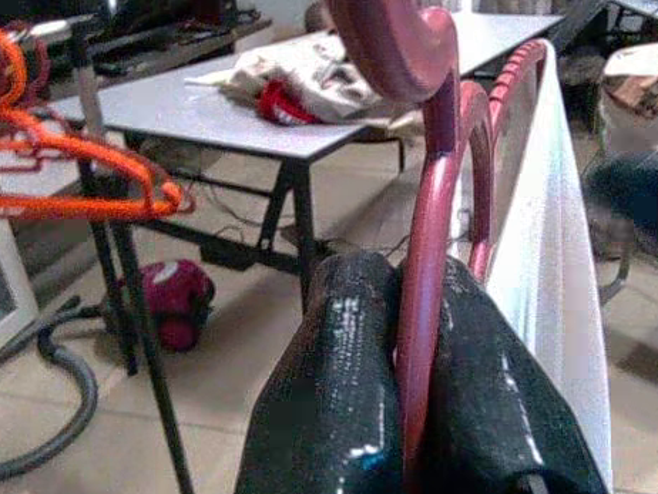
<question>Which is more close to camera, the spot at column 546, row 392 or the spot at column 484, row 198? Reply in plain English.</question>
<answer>Of the spot at column 546, row 392 and the spot at column 484, row 198, the camera is closer to the spot at column 546, row 392.</answer>
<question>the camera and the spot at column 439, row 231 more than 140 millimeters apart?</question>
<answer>no</answer>
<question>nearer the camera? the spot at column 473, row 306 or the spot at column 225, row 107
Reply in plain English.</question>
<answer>Measured from the camera, the closer of the spot at column 473, row 306 and the spot at column 225, row 107 is the spot at column 473, row 306.</answer>
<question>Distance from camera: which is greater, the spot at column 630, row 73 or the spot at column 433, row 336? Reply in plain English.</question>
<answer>From the camera's viewpoint, the farther of the spot at column 630, row 73 and the spot at column 433, row 336 is the spot at column 630, row 73.</answer>
